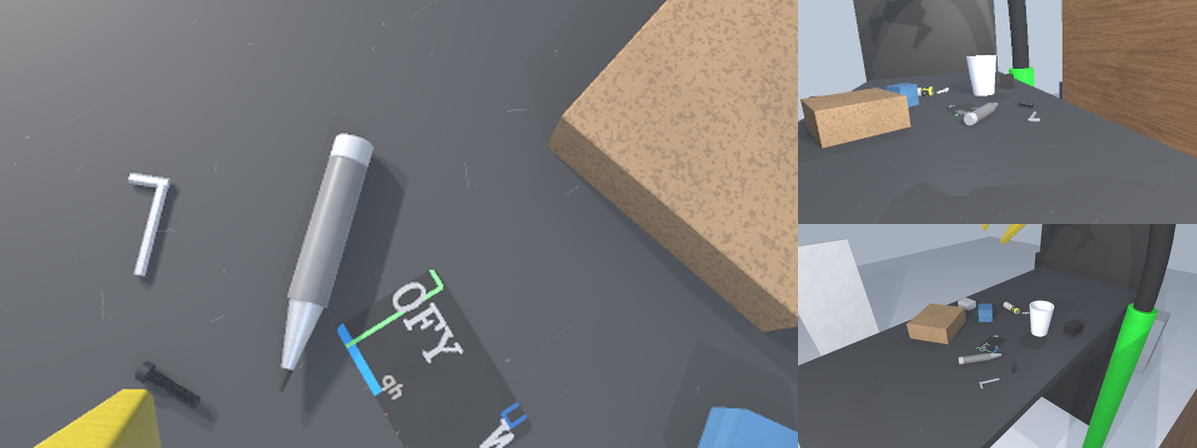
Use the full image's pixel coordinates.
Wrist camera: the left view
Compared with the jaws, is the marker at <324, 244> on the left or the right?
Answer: Left
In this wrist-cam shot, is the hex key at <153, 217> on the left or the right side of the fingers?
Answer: Left
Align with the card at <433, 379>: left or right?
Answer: Left
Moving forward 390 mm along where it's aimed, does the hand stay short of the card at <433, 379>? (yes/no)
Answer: No
